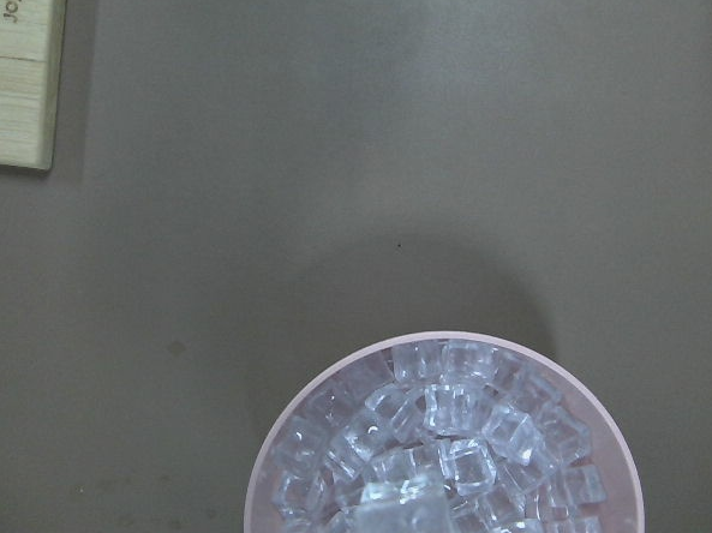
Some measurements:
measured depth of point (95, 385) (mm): 372
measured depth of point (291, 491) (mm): 304
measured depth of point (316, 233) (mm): 362
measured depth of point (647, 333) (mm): 361
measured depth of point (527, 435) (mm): 293
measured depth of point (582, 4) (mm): 350
